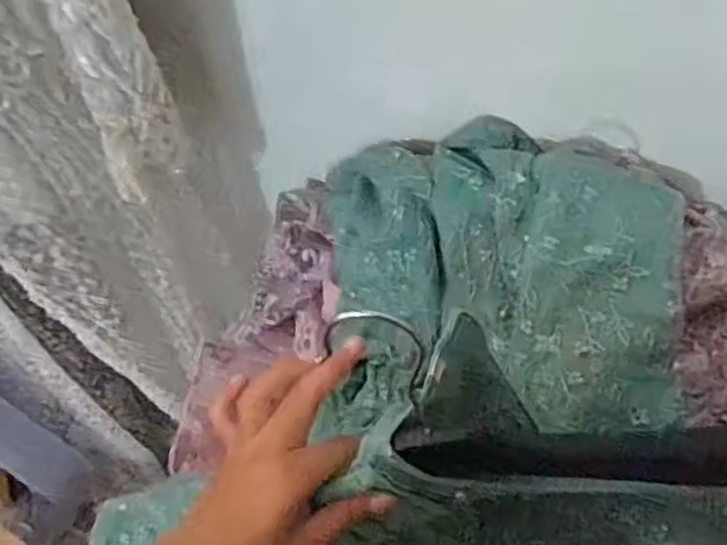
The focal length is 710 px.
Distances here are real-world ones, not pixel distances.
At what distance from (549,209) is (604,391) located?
13.7cm

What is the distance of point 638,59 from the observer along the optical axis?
516mm

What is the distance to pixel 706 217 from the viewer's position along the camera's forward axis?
52.1 cm

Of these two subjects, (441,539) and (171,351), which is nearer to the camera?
(441,539)

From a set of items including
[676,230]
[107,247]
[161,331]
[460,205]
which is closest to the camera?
[676,230]

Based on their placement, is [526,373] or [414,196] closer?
[526,373]

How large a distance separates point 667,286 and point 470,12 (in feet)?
0.801

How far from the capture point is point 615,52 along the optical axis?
518 millimetres

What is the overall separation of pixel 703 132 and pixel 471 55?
0.180 metres

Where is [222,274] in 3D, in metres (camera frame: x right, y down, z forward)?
(-0.195, 0.008, 1.023)

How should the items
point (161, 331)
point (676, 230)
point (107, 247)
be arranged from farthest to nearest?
point (161, 331)
point (107, 247)
point (676, 230)

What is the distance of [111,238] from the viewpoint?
2.254ft

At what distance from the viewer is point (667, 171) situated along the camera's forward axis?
530 millimetres

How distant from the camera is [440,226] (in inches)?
23.41

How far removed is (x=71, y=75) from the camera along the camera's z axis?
560 millimetres

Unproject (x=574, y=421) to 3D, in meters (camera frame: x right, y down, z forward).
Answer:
(0.150, 0.106, 0.485)

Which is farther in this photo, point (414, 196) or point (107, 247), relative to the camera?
point (107, 247)

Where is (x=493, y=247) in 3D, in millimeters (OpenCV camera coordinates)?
(102, -17, 556)

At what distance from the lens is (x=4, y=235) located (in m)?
0.635

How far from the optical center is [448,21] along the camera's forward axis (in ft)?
1.844

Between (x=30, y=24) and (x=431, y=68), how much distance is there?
28.5 centimetres

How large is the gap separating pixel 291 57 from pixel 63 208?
0.748 feet

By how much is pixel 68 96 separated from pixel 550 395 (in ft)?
1.365
